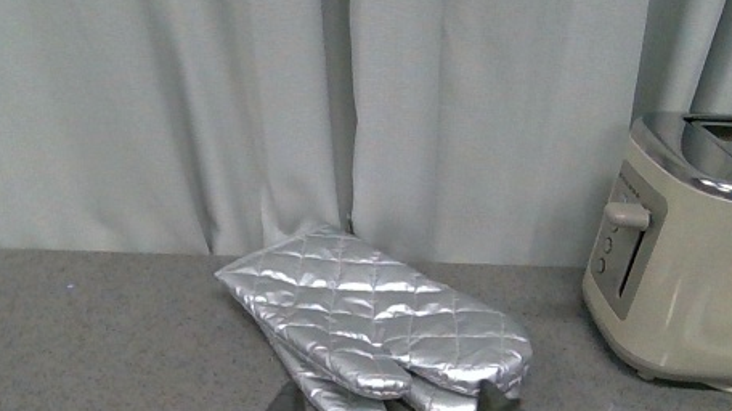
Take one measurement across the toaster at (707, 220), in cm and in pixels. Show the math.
Real span ~ 22.4 cm
Endpoints: (707, 118), (707, 384)
Apparent span = 384 - 118 = 266 px
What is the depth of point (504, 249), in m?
0.690
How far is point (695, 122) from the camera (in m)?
0.533
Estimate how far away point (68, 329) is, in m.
0.578
